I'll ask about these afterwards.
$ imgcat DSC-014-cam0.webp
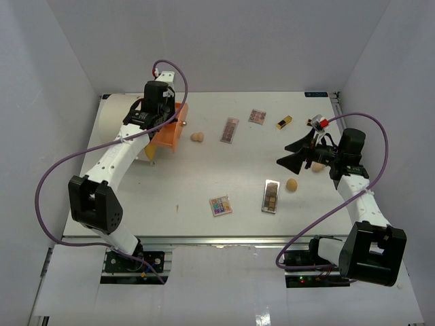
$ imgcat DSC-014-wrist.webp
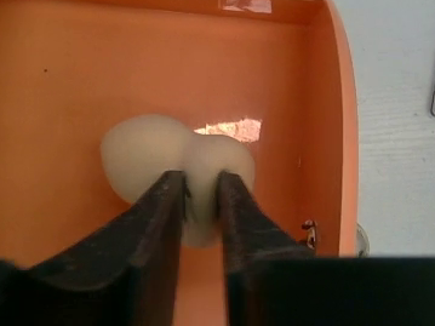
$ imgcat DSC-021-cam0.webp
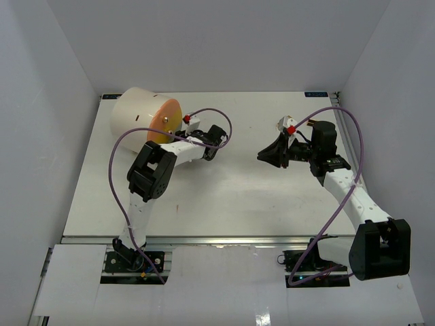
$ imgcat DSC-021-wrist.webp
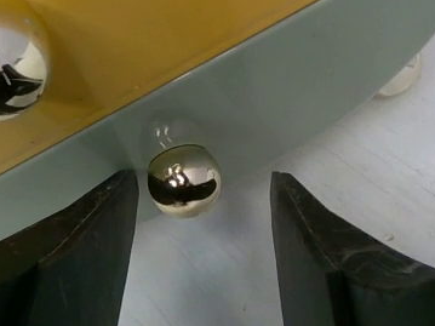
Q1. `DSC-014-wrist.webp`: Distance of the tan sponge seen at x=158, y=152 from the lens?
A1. Close to 0.162 metres.

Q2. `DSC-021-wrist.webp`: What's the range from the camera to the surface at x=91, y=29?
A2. About 0.091 metres from the camera.

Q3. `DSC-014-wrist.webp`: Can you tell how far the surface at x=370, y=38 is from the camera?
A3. Roughly 0.376 metres.

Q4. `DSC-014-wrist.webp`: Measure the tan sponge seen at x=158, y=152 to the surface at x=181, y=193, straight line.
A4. 0.033 metres

